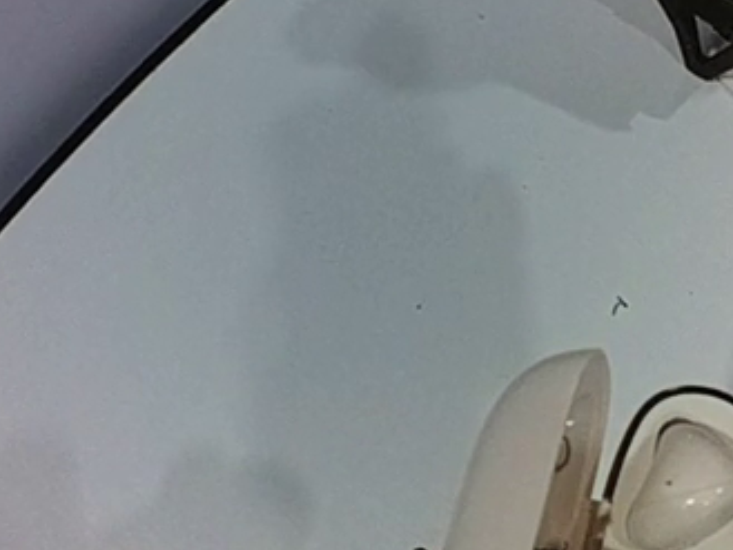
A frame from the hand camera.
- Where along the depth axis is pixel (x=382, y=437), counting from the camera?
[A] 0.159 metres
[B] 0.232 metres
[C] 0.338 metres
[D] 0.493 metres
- [C] 0.338 metres
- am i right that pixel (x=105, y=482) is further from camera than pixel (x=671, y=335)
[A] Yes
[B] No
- [A] Yes
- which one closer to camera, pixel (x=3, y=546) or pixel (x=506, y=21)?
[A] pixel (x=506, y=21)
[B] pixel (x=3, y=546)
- [B] pixel (x=3, y=546)
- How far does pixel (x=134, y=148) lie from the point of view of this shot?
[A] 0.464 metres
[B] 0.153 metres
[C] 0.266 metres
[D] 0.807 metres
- [A] 0.464 metres
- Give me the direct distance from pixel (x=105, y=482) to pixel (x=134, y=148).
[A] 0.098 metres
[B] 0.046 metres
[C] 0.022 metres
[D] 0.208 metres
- [D] 0.208 metres
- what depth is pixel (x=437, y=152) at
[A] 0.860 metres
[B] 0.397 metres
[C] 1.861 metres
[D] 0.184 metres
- [B] 0.397 metres
